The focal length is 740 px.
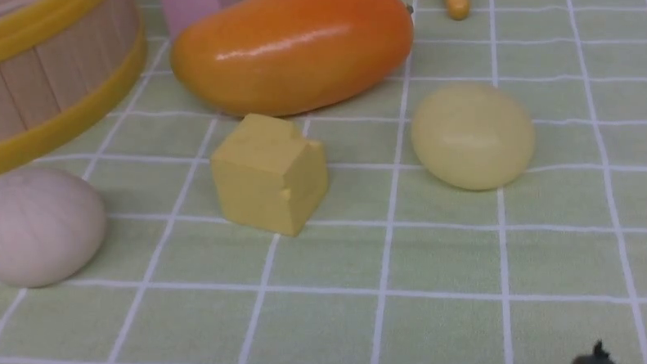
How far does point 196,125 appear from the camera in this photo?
38.9 centimetres

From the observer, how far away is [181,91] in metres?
0.416

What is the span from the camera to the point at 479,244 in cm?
30.5

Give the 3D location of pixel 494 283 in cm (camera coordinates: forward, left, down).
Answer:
(28.7, -6.8, 4.0)

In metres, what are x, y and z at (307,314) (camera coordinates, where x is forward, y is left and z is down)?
(0.285, 0.006, 0.051)

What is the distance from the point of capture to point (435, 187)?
1.101 ft

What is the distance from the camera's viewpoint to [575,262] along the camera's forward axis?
0.291 m

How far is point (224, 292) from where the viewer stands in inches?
11.75

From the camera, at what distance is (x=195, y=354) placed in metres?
0.275

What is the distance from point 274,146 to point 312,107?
0.076 m

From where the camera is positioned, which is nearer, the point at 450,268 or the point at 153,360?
the point at 153,360

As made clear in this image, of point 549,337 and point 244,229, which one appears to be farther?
point 244,229

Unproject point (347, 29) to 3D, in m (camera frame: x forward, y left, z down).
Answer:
(0.363, -0.012, -0.073)

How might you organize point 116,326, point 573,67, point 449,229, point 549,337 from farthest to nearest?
point 573,67 > point 449,229 > point 116,326 > point 549,337

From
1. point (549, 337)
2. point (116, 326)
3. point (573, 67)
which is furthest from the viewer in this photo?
point (573, 67)

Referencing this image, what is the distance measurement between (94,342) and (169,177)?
9.8 centimetres

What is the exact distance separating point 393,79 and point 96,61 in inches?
6.02

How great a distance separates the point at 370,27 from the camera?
36.7 cm

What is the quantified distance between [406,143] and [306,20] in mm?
75

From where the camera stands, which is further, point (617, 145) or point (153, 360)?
point (617, 145)

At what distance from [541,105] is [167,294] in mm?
209

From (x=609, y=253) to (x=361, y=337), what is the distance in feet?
0.356

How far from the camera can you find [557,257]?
0.967 feet
